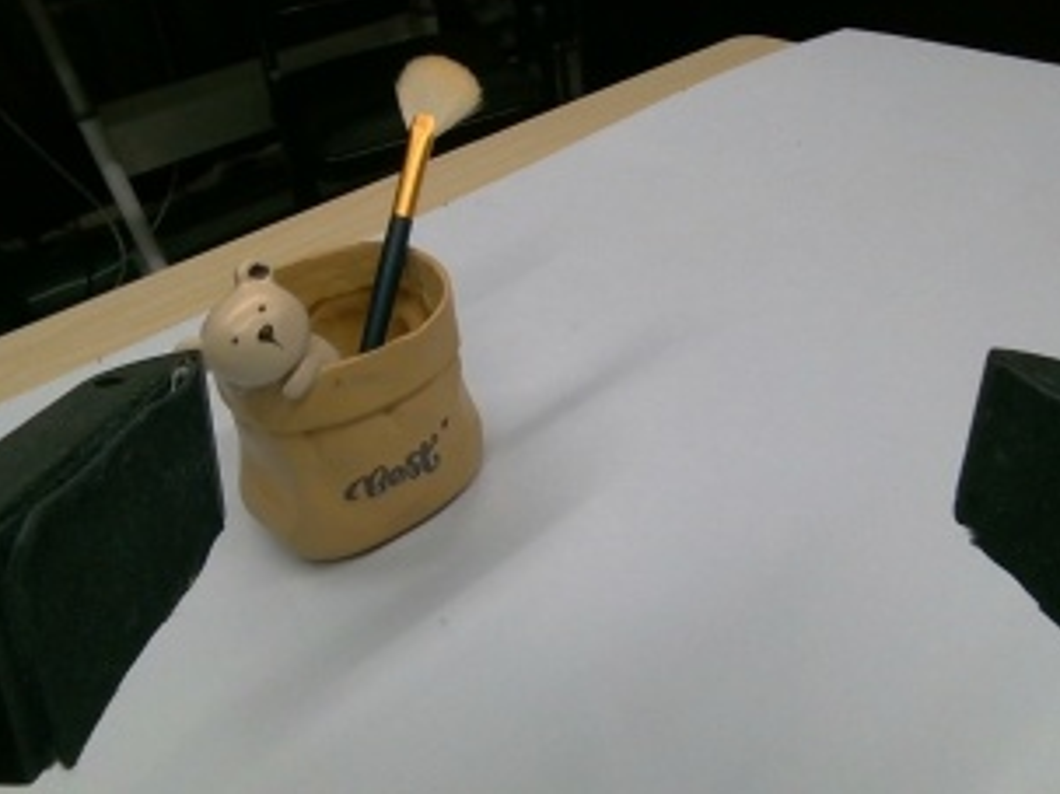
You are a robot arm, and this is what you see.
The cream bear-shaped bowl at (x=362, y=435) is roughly 6.7 cm across.
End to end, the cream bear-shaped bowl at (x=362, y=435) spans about 9.8 cm.
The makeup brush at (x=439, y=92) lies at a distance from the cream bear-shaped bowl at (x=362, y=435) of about 12.4 cm.
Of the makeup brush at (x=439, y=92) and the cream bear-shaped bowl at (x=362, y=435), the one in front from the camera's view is the cream bear-shaped bowl.
